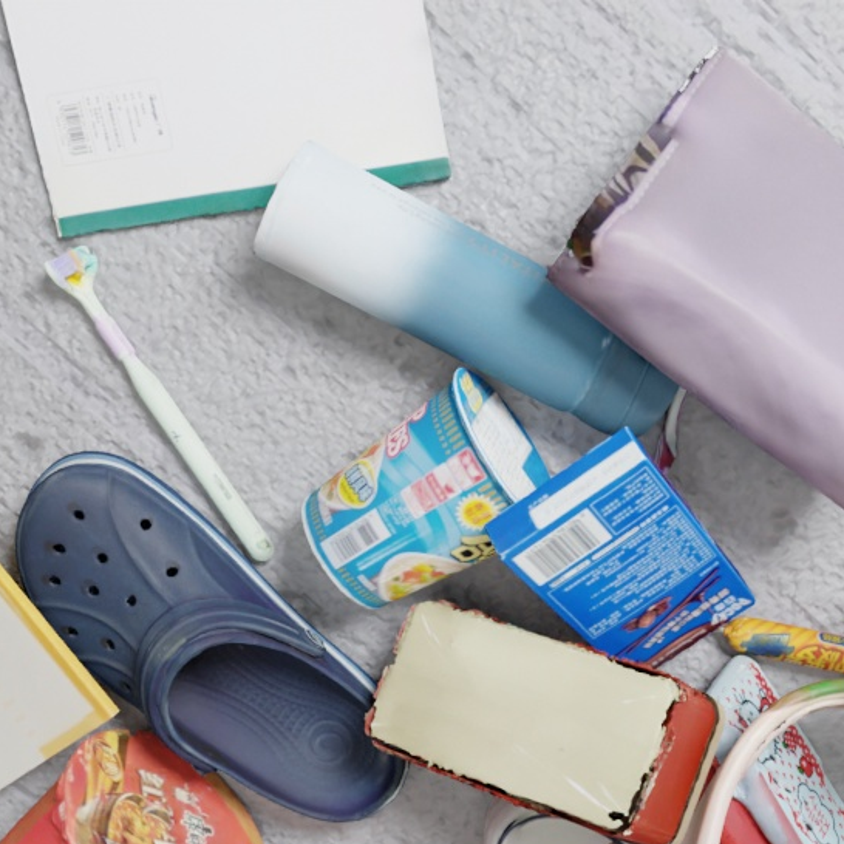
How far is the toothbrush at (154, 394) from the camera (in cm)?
75.3
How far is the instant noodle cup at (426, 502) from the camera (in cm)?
73.4
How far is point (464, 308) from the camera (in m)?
0.68
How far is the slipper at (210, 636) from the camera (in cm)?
74.8
